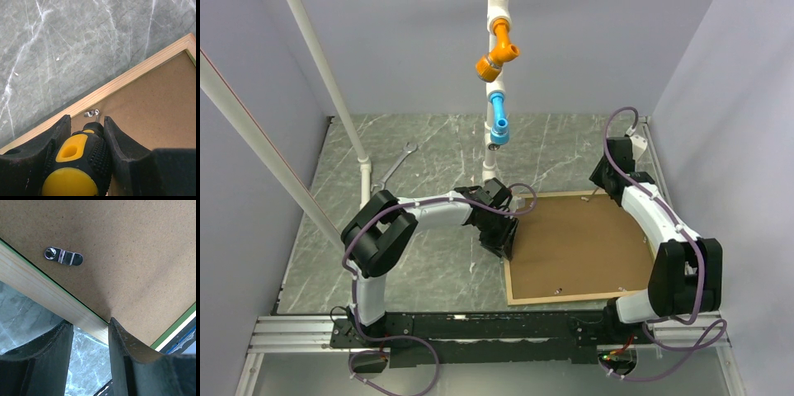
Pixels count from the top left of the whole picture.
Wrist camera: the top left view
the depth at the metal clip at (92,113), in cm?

Approx. 26.4 centimeters

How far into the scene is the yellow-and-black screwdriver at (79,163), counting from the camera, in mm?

Approx. 79 millimeters

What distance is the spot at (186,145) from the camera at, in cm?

Approx. 24.5 centimeters

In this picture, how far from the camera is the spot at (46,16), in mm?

Approx. 279 millimeters

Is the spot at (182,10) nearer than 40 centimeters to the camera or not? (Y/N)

Y

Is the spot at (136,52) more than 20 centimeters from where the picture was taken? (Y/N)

Y

